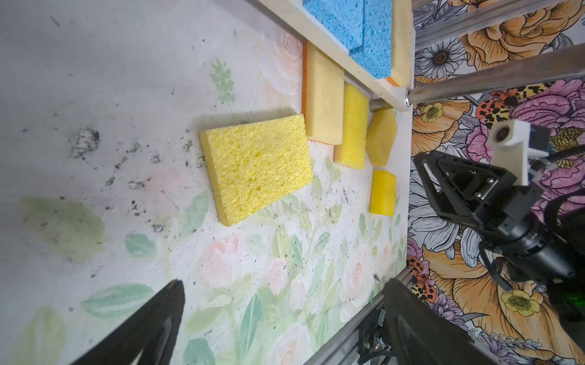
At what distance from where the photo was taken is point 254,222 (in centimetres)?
21.1

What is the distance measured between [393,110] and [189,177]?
0.42 m

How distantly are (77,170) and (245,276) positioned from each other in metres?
0.15

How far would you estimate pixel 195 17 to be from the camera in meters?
0.16

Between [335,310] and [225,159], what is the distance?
0.30 m

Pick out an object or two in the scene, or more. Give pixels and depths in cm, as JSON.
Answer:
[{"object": "bright yellow sponge", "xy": [352, 126], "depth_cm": 31.8}]

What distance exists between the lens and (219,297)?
185 millimetres

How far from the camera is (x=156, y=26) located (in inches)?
5.67

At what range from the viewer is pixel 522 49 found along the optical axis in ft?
1.82

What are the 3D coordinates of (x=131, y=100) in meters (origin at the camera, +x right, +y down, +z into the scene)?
(-0.101, -0.046, 0.135)

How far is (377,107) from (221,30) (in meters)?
0.32

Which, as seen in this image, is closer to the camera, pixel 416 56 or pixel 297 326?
pixel 297 326

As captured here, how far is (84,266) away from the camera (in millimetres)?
121

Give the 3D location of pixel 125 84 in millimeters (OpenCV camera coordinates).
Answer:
(-103, -55, 133)

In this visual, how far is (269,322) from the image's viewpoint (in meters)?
0.23

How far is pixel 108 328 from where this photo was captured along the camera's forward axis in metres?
0.13

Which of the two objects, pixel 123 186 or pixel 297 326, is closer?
pixel 123 186

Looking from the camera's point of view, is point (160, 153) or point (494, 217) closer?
point (160, 153)
